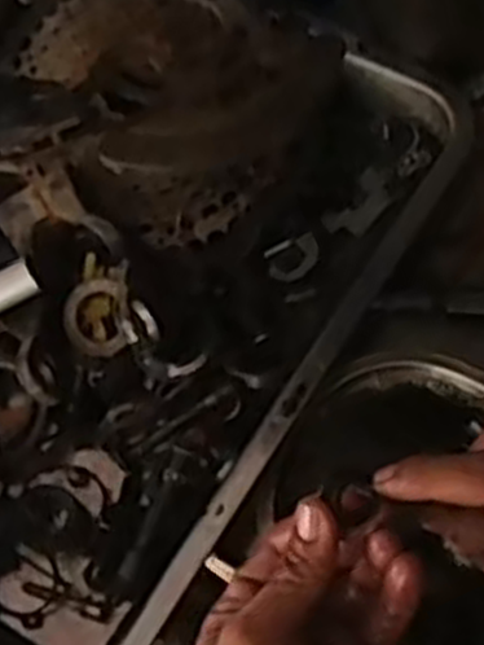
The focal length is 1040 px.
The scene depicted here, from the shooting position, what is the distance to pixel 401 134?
0.601 m

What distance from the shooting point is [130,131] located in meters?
0.543

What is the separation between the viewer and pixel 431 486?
383 mm

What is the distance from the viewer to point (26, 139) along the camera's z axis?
0.531 meters

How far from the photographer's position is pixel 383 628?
0.414 meters

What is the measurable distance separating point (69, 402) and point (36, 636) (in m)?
0.121

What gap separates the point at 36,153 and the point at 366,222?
180mm

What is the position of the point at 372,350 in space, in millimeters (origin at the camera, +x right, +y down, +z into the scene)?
(73, 16, 574)

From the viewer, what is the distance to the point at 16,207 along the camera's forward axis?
1.913 ft

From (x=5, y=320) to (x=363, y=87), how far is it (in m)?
0.240

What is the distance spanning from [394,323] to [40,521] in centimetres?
21.6

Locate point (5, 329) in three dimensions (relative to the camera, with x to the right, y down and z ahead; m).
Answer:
(-0.125, 0.005, 0.579)

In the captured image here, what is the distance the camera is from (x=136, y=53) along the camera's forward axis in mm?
580

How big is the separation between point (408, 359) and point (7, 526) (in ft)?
0.749

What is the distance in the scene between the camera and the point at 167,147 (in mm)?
540

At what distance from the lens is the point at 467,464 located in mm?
375

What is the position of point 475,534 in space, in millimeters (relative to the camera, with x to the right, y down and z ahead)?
(96, 87, 413)

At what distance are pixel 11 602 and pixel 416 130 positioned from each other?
13.29 inches
